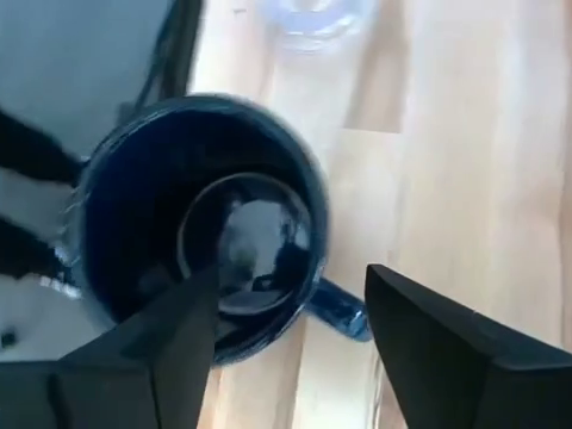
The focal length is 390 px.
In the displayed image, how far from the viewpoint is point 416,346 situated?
80 millimetres

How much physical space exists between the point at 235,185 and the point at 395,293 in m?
0.135

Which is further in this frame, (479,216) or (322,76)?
(322,76)

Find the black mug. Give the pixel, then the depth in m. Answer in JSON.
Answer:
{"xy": [199, 228], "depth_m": 0.209}

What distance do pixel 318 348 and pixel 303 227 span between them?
6.8cm

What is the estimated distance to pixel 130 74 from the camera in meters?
1.188

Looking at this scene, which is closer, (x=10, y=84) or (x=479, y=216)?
(x=479, y=216)

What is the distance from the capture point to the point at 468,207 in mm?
213

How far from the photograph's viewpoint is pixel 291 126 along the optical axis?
0.231 m

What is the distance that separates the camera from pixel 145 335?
65 mm

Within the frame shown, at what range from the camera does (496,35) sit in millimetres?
223

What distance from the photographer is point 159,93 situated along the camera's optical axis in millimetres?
243

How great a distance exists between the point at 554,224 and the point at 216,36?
0.729 feet

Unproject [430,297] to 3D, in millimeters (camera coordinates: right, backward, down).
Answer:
(31, -85, 18)

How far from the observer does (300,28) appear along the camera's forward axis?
0.237 m

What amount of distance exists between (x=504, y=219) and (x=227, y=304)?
15.2 cm

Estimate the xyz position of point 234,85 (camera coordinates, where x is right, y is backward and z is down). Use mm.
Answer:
(-33, -240, -81)
